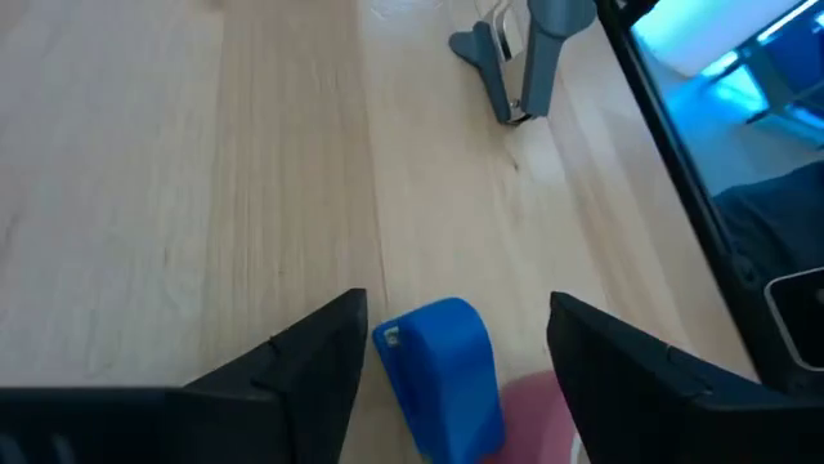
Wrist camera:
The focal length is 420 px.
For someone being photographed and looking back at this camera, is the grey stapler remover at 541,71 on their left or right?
Left.

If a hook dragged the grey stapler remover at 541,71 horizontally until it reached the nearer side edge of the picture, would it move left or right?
Right.

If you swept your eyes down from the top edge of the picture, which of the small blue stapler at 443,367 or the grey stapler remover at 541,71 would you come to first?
The grey stapler remover.

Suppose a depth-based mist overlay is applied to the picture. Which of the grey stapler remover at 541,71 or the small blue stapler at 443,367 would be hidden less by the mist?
The small blue stapler.

